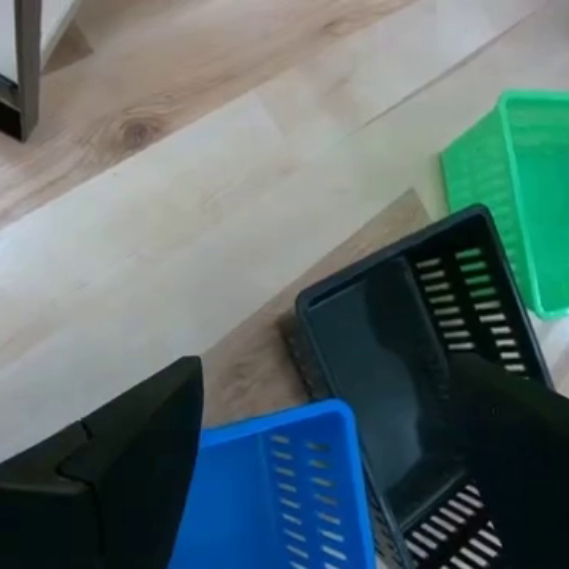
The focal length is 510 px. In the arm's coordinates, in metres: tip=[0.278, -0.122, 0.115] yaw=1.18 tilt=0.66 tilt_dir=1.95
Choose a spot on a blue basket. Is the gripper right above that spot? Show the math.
Blue basket: at (275, 514)
Where the gripper would land: (161, 359)
Gap right in the picture ~ 0.052 m
Gap up in the picture ~ -0.072 m
Picture right, in the arm's axes = (cos(yaw), sin(yaw)) = (cos(1.18), sin(1.18)) = (0.381, 0.925)
Picture up, in the arm's axes = (-sin(yaw), cos(yaw)) = (-0.925, 0.381)
Move = gap right * picture right + gap up * picture up = 0.052 * (0.381, 0.925) + (-0.072) * (-0.925, 0.381) = (0.086, 0.021) m
Goal = tip + move = (0.278, -0.122) + (0.086, 0.021) = (0.364, -0.101) m
Length of the move = sqrt(0.086**2 + 0.021**2) = 0.089 m
Lined up (within 0.02 m)? 0.089 >= 0.02, so no
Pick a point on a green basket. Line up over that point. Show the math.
Green basket: at (563, 160)
Where the gripper would land: (161, 359)
Gap right in the picture ~ 0.276 m
Gap up in the picture ~ 0.131 m
Picture right, in the arm's axes = (cos(yaw), sin(yaw)) = (cos(1.18), sin(1.18)) = (0.381, 0.925)
Picture up, in the arm's axes = (-sin(yaw), cos(yaw)) = (-0.925, 0.381)
Move = gap right * picture right + gap up * picture up = 0.276 * (0.381, 0.925) + 0.131 * (-0.925, 0.381) = (-0.016, 0.305) m
Goal = tip + move = (0.278, -0.122) + (-0.016, 0.305) = (0.262, 0.183) m
Length of the move = sqrt((-0.016)**2 + 0.305**2) = 0.305 m
Lined up already (within 0.02 m)? 0.305 >= 0.02, so no
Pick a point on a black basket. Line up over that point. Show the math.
Black basket: at (419, 305)
Where the gripper would land: (161, 359)
Gap right in the picture ~ 0.140 m
Gap up in the picture ~ 0.027 m
Picture right, in the arm's axes = (cos(yaw), sin(yaw)) = (cos(1.18), sin(1.18)) = (0.381, 0.925)
Picture up, in the arm's axes = (-sin(yaw), cos(yaw)) = (-0.925, 0.381)
Move = gap right * picture right + gap up * picture up = 0.140 * (0.381, 0.925) + 0.027 * (-0.925, 0.381) = (0.028, 0.140) m
Goal = tip + move = (0.278, -0.122) + (0.028, 0.140) = (0.306, 0.018) m
Length of the move = sqrt(0.028**2 + 0.140**2) = 0.143 m
Lined up already (within 0.02 m)? 0.143 >= 0.02, so no
